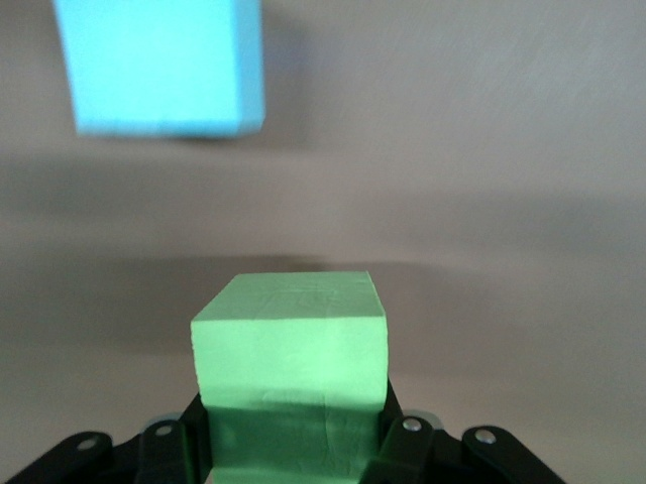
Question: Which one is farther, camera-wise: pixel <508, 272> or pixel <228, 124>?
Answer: It would be pixel <508, 272>.

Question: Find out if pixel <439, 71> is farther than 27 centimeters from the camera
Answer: no

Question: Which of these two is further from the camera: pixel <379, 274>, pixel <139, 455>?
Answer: I'd go with pixel <379, 274>.

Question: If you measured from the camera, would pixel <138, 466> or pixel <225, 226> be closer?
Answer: Pixel <138, 466>, by the look of it.

